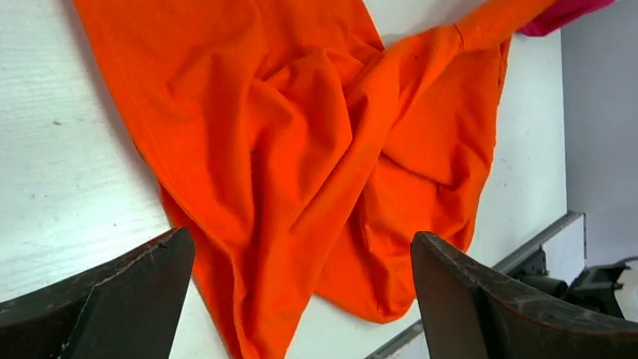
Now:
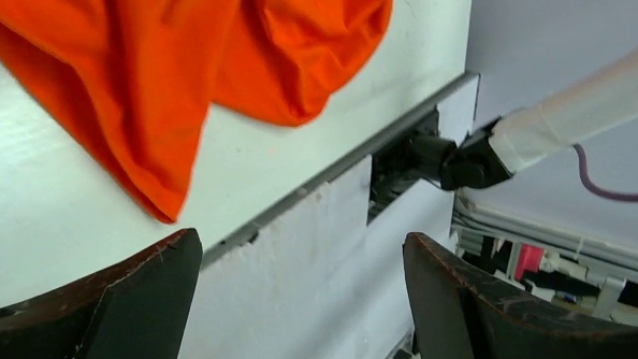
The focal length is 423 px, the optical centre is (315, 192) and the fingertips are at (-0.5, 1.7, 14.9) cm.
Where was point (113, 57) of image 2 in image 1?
[251, 251]
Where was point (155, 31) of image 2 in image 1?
[283, 237]
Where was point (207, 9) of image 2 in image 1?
[323, 223]
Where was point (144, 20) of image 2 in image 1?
[278, 229]
